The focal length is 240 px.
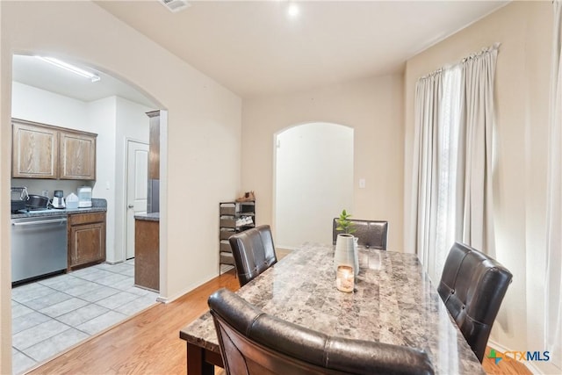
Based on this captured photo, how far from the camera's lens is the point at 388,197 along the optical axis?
3139 mm

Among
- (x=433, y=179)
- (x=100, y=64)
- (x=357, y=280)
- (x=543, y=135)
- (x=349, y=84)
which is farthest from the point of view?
(x=349, y=84)

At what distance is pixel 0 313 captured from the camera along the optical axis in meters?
1.45

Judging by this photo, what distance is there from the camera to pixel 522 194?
179 cm

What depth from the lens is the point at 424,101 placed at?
2541 millimetres

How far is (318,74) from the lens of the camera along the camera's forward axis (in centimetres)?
311

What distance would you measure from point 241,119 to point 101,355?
335 cm

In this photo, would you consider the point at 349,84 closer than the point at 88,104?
Yes

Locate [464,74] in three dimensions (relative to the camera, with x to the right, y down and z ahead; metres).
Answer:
(1.65, -1.02, 2.17)

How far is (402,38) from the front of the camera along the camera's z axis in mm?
2352

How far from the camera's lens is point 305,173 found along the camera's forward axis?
4602 millimetres

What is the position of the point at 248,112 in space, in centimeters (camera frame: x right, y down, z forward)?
(-53, -124, 402)

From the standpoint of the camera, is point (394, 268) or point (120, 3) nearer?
point (394, 268)

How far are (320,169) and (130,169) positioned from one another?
11.0 ft

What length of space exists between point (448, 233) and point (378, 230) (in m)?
0.74

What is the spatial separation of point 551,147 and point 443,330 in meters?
1.48

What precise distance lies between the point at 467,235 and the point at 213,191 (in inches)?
115

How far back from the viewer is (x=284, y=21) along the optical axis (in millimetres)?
2105

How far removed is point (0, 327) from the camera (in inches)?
56.9

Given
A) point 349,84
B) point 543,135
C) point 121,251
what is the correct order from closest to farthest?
point 543,135, point 349,84, point 121,251

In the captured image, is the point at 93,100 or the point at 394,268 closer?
the point at 394,268

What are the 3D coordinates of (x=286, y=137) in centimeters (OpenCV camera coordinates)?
(11, -98, 472)
